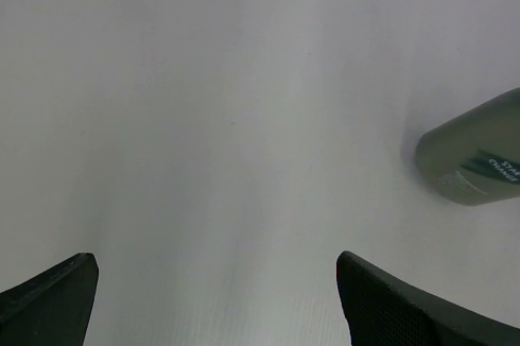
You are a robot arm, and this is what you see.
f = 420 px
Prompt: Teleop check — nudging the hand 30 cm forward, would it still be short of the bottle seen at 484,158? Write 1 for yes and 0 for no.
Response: 0

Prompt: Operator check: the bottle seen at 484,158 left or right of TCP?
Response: Confirmed: right.

